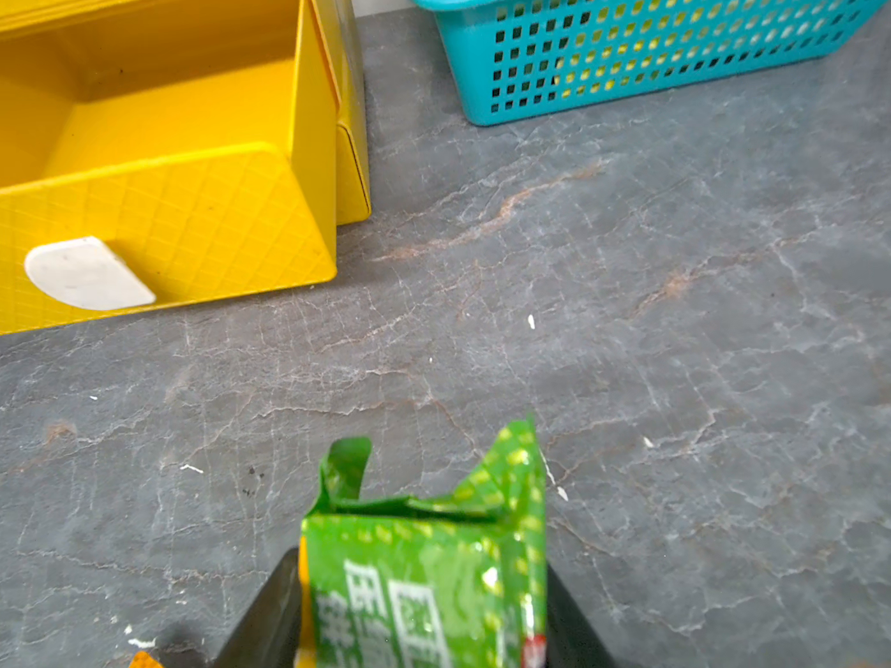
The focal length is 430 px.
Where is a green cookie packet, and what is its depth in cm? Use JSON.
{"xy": [421, 573], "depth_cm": 6.4}
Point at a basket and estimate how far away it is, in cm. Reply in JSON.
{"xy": [668, 15], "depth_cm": 27.0}
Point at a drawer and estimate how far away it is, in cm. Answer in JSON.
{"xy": [140, 127], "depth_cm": 25.8}
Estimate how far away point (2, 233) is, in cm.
15.2
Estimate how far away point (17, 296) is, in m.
0.18
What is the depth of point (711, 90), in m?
0.32
